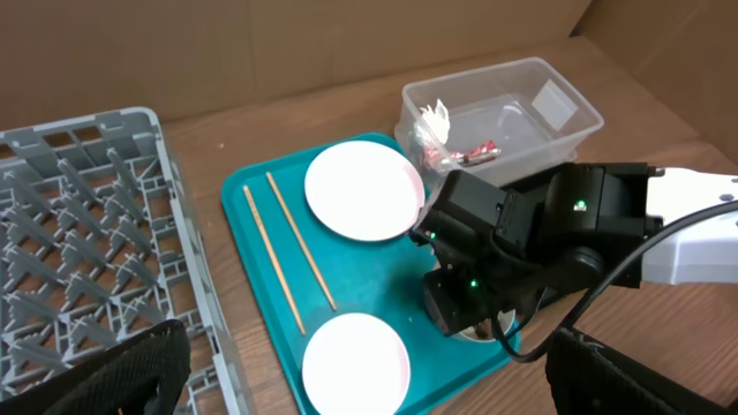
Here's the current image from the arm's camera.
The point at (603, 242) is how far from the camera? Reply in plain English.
The point at (603, 242) has a depth from the camera of 0.238 meters.
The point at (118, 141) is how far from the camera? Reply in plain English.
The point at (118, 141) has a depth from the camera of 0.516 meters.
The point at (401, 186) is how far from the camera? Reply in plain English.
The point at (401, 186) has a depth from the camera of 0.608 meters.
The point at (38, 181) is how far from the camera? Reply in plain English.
The point at (38, 181) has a depth from the camera of 0.501 meters.
